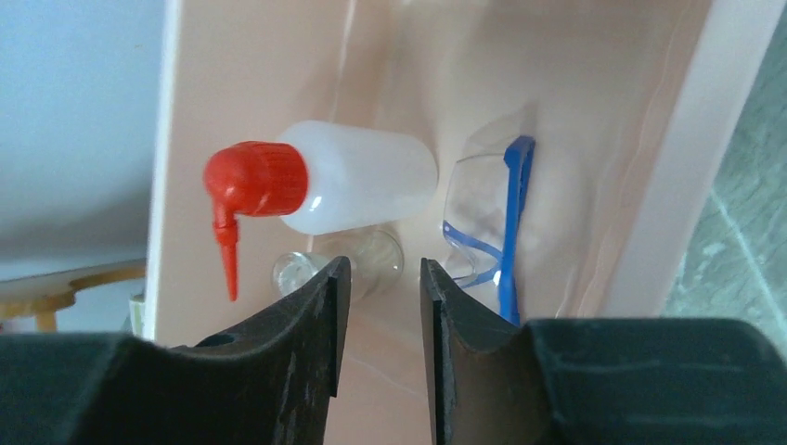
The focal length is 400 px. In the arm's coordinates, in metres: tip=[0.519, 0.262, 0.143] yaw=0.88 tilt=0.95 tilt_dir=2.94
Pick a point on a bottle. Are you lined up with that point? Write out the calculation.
Bottle: at (340, 178)
Spot straight below the gripper: (501, 238)
Gap right in the picture ≈ -0.044 m
Gap up in the picture ≈ 0.035 m
Picture right, in the arm's axes = (cos(yaw), sin(yaw)) = (cos(0.88), sin(0.88)) = (0.637, 0.771)
Picture up, in the arm's axes = (-sin(yaw), cos(yaw)) = (-0.771, 0.637)
Move = gap right · picture right + gap up · picture up = -0.044 · (0.637, 0.771) + 0.035 · (-0.771, 0.637) = (-0.055, -0.012) m
Goal = tip + move = (0.519, 0.262) + (-0.055, -0.012) = (0.464, 0.250) m
Length of the move = √((-0.055)² + (-0.012)²) = 0.056 m
Lined up (within 0.02 m)? 0.056 ≥ 0.02, so no
